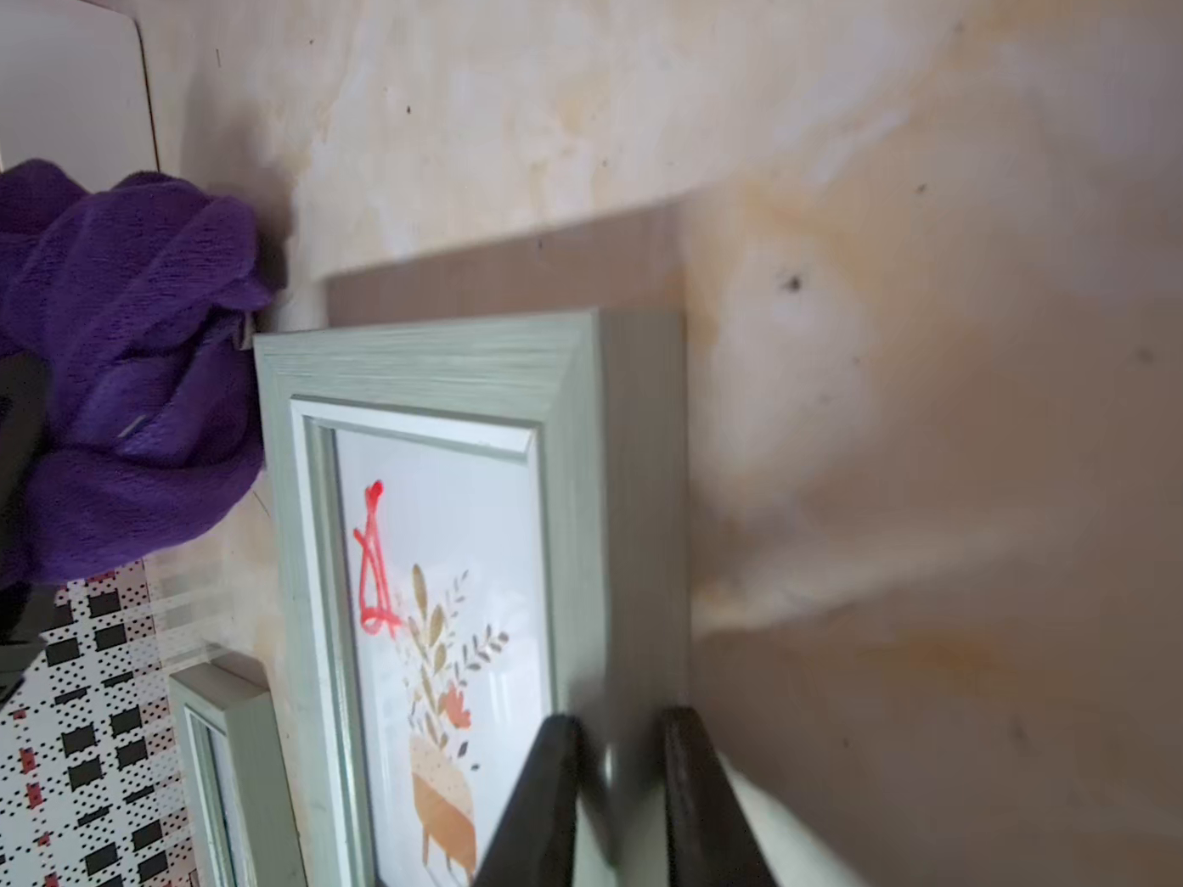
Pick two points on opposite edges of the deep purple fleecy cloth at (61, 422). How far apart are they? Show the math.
Physical span ≈ 12.7 cm
Edge pixels: (54, 583), (73, 182)
Span in the image = √((73 - 54)² + (583 - 182)²) = 401 px
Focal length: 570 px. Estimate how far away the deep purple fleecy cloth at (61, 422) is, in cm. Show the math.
Distance from the camera = focal length × physical span / span in the image = 570 × 12.7 / 401 = 18.1 cm
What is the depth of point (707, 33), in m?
0.08
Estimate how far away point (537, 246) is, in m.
0.11
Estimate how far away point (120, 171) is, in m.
0.30
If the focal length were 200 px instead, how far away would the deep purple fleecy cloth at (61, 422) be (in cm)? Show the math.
Distance from the camera = focal length × physical span / span in the image = 200 × 12.7 / 401 = 6.3 cm
